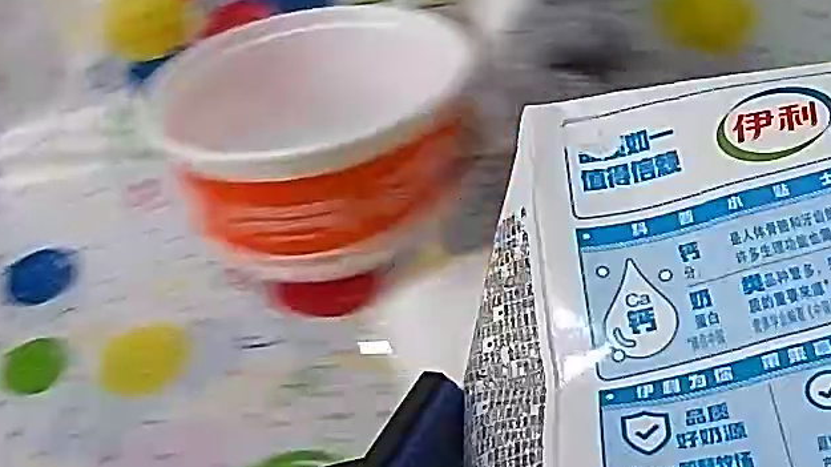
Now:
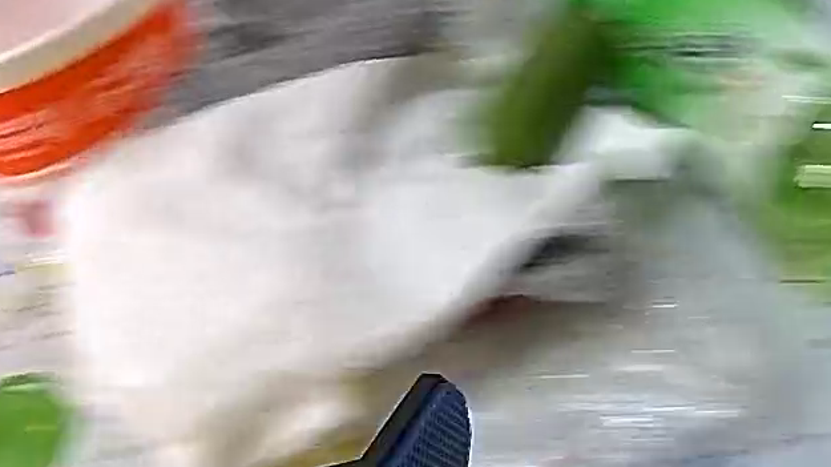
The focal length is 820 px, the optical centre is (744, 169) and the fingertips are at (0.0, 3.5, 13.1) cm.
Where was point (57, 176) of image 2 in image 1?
[327, 261]
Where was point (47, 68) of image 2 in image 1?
[342, 163]
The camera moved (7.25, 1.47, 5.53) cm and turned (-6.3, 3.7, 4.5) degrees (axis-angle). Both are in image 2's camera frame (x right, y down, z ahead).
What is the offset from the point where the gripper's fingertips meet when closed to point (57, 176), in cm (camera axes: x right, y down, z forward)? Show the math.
In image 1: (327, 261)
Lens distortion: too large to triangulate
Estimated depth ≈ 21.8 cm
Right of the camera ≈ -24.7 cm
Down from the camera ≈ 0.2 cm
From the fingertips = (right, down, depth) - fingertips = (-24.7, 0.2, 21.8) - (0.0, 3.5, 13.1) = (-24.7, -3.3, 8.7) cm
Between the fingers? no
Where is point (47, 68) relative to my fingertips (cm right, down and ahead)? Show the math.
In image 1: (342, 163)
Lens distortion: too large to triangulate
Estimated depth ≈ 19.7 cm
Right of the camera ≈ -23.1 cm
Down from the camera ≈ -3.4 cm
From the fingertips = (right, down, depth) - fingertips = (-23.1, -3.4, 19.7) - (0.0, 3.5, 13.1) = (-23.1, -6.9, 6.6) cm
Between the fingers? no
